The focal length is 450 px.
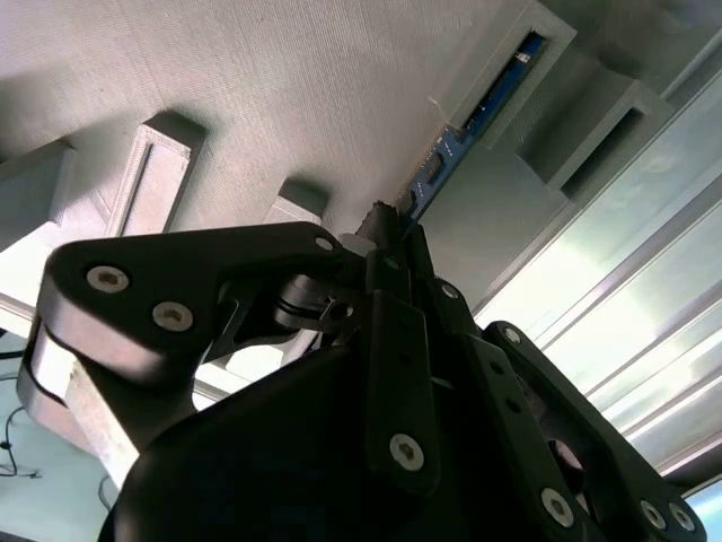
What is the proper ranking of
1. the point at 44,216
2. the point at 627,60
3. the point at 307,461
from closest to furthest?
the point at 307,461 → the point at 627,60 → the point at 44,216

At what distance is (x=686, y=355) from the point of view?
0.202 m

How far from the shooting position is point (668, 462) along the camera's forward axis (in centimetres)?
24.3

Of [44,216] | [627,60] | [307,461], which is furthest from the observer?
[44,216]

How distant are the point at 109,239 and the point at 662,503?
0.117m

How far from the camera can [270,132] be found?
0.490 feet

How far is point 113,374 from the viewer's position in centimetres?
7.2

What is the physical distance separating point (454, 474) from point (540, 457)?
16 millimetres

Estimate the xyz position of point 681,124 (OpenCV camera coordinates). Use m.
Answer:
(0.109, -0.048, 0.149)

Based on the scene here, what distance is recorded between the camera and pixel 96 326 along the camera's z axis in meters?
0.068

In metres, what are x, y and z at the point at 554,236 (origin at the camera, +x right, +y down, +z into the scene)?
(0.075, -0.012, 0.171)

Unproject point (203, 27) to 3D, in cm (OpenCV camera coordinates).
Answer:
(-4.7, -7.2, 13.3)

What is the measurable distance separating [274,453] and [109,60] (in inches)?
5.32

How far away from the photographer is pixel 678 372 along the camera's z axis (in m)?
0.208

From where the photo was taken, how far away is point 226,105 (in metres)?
0.145

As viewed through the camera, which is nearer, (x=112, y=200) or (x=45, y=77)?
(x=45, y=77)

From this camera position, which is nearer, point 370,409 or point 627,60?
point 370,409

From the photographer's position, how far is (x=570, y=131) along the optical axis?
13.5 centimetres

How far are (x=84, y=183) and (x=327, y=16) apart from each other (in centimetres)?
10.6

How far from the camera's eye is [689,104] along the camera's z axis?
146mm

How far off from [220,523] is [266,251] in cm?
6.1

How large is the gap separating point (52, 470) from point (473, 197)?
1925 millimetres

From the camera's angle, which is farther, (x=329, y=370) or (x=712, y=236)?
(x=712, y=236)
